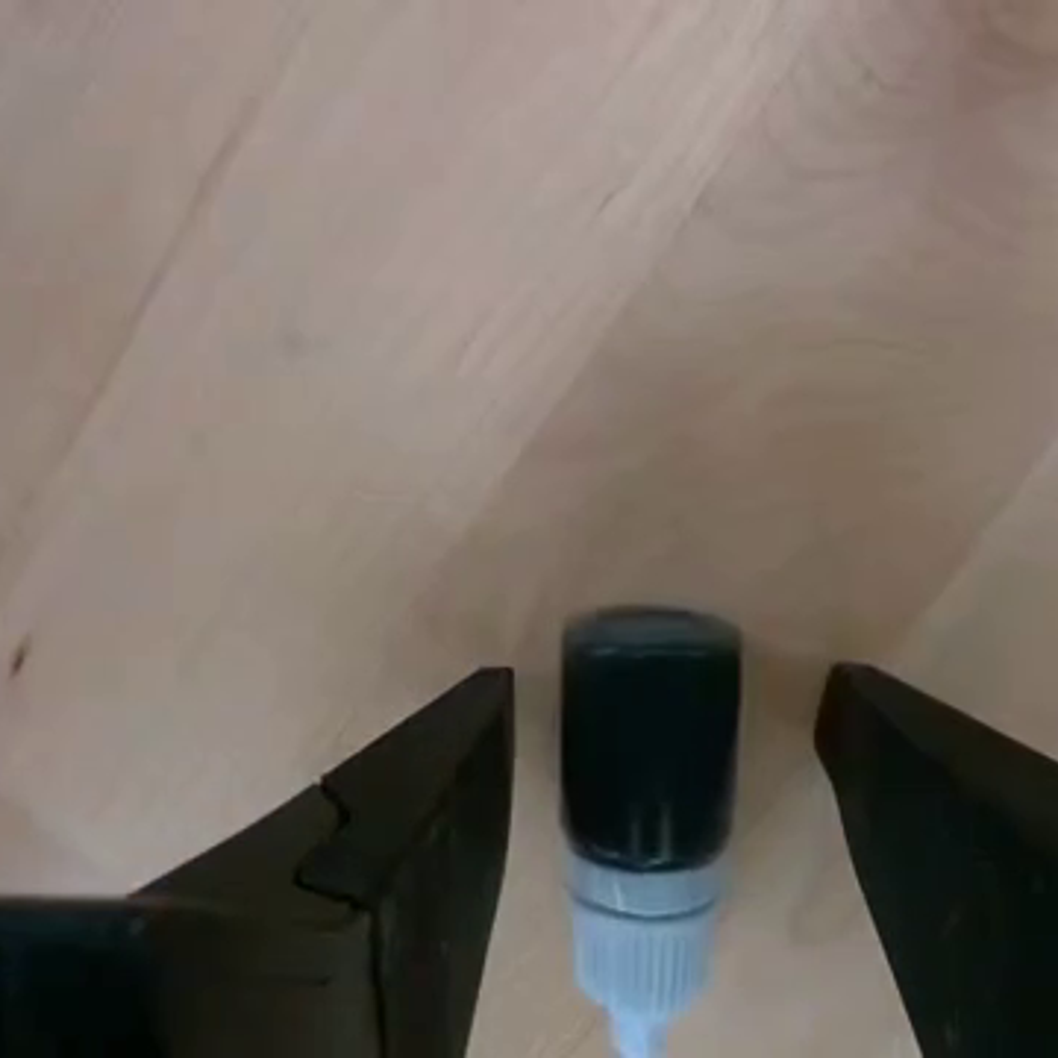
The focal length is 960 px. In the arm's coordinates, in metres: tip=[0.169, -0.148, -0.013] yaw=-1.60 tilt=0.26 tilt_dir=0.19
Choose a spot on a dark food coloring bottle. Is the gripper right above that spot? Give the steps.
Dark food coloring bottle: pixel (650, 771)
Where the gripper would land: (646, 705)
Gap right in the image: about 0.000 m
Gap up in the image: about -0.002 m
Image right, in the arm's axes = (cos(yaw), sin(yaw)) = (cos(-1.60), sin(-1.60)) = (-0.029, -1.000)
Image up, in the arm's axes = (-sin(yaw), cos(yaw)) = (1.000, -0.029)
Move = gap right * image right + gap up * image up = 0.000 * (-0.029, -1.000) + (-0.002) * (1.000, -0.029) = (-0.002, 0.000) m
Target = tip + move = (0.169, -0.148) + (-0.002, 0.000) = (0.167, -0.148) m
Distance to move = sqrt((-0.002)^2 + 0.000^2) = 0.002 m
Lined up (within 0.02 m)? 0.002 < 0.02, so yes
